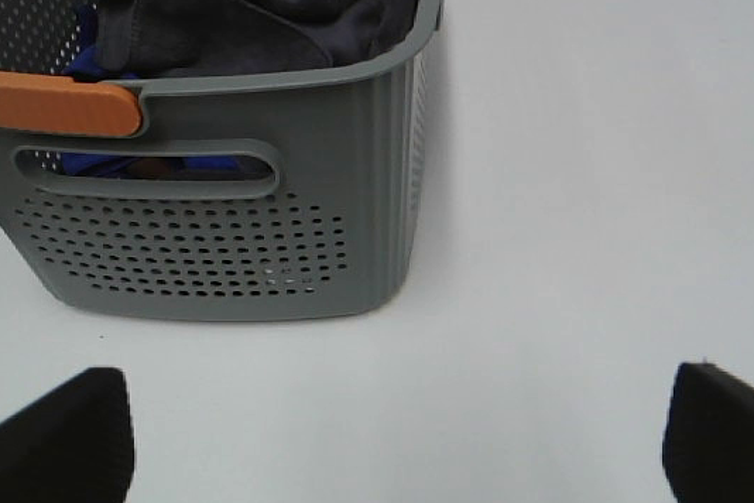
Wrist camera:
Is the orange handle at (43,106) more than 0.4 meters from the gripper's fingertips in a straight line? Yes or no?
No
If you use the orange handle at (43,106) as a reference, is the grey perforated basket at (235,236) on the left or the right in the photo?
Right
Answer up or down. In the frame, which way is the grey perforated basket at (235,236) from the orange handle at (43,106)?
Down
